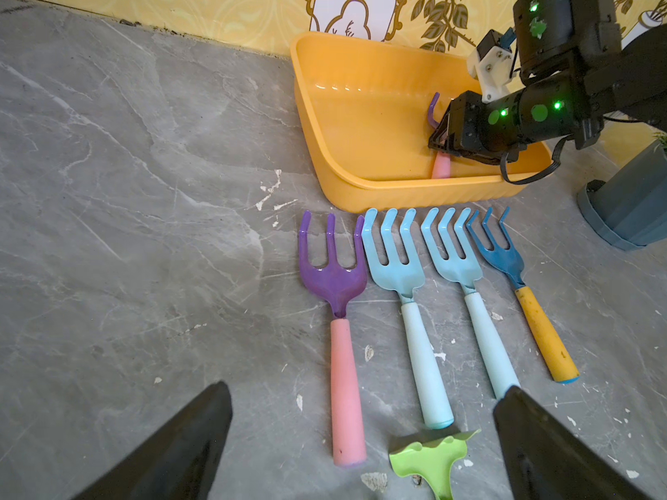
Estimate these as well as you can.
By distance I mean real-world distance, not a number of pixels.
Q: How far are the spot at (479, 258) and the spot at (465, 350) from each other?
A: 12.2 centimetres
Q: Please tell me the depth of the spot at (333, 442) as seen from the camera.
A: 21.8 centimetres
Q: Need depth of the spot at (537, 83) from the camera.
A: 21.5 centimetres
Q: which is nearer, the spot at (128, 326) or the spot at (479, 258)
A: the spot at (128, 326)
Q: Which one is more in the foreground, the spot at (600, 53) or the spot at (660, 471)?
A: the spot at (600, 53)
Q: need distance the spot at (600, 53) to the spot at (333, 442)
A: 33.0 centimetres
